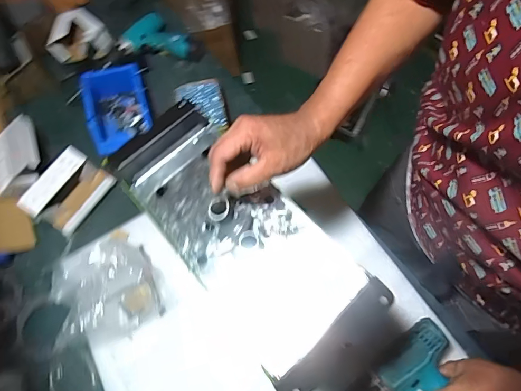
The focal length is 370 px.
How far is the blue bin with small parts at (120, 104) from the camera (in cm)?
80.5
